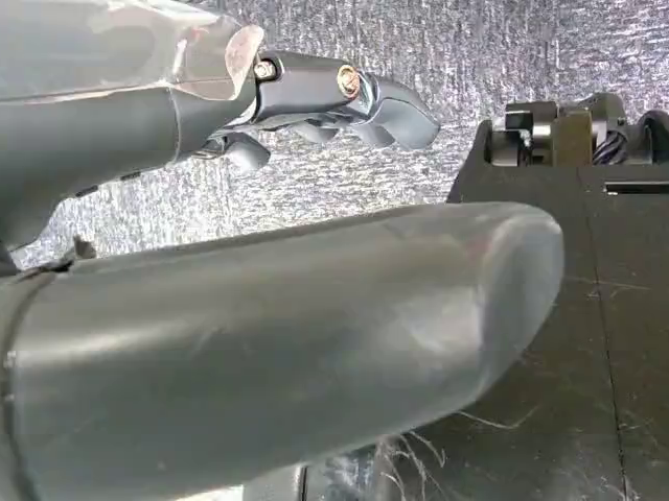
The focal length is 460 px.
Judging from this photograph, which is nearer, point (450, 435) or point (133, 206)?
point (450, 435)

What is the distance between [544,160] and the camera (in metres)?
0.221

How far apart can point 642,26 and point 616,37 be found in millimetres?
26

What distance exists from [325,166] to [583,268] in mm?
576

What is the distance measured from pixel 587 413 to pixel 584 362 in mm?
13

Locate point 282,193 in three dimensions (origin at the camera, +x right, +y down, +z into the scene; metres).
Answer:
(-0.083, -0.090, 0.717)

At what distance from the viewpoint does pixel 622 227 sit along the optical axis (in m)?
0.143

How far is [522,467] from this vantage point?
9.2 centimetres

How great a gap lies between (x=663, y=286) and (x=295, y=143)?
24.27 inches

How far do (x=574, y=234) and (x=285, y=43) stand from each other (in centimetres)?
62.5

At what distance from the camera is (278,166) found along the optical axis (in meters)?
0.711

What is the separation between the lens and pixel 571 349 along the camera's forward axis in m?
0.110

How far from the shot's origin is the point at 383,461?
4.02 inches

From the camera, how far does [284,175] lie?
2.330 feet

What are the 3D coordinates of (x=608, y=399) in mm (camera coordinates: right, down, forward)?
(59, 32, 99)

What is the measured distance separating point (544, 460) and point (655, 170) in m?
0.125

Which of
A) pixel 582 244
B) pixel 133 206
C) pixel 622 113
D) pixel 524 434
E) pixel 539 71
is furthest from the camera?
pixel 133 206

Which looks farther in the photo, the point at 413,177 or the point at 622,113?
the point at 413,177

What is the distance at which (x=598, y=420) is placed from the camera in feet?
0.315

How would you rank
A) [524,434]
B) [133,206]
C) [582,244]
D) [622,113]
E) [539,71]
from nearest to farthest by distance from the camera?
[524,434] < [582,244] < [622,113] < [539,71] < [133,206]

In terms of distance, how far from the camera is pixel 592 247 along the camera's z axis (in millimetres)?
136

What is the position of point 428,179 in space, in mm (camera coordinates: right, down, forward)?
(128, -99, 634)
